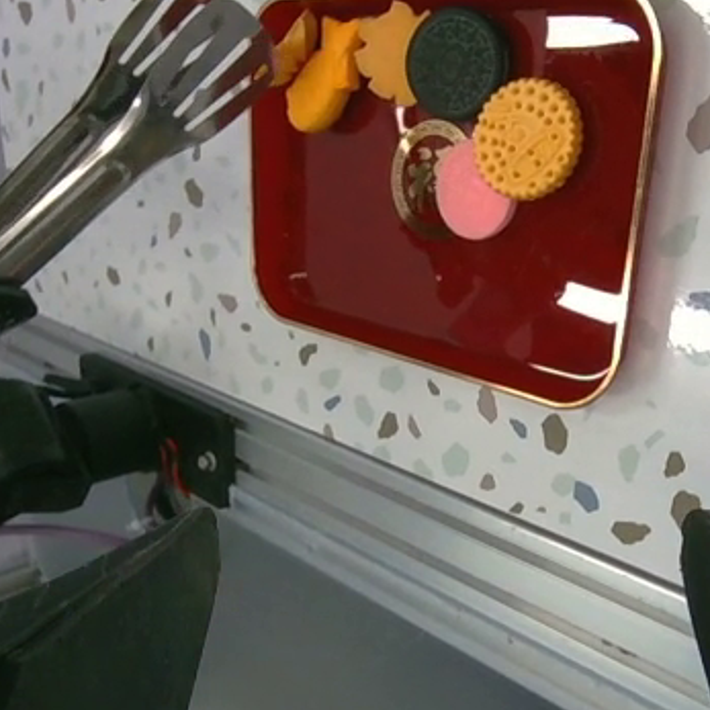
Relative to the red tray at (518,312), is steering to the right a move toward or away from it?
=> toward
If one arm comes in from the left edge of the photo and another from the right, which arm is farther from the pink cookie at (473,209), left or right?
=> left
